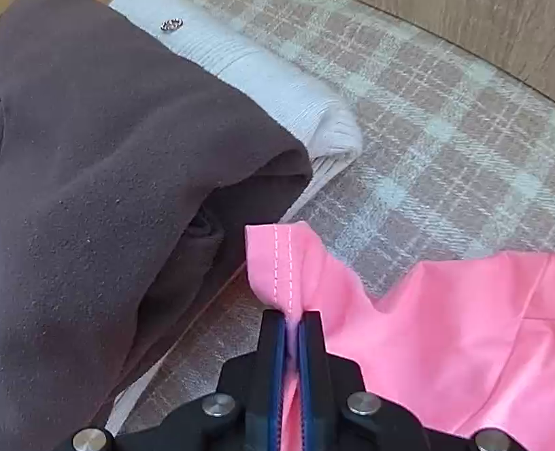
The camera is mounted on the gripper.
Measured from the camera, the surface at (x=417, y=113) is 7.8 inches away.
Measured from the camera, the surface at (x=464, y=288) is 6.4 inches away.
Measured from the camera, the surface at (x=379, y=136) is 7.9 inches away.
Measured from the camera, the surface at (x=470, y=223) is 6.8 inches away.
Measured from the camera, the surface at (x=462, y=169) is 7.2 inches away.
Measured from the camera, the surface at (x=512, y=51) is 7.7 inches away.
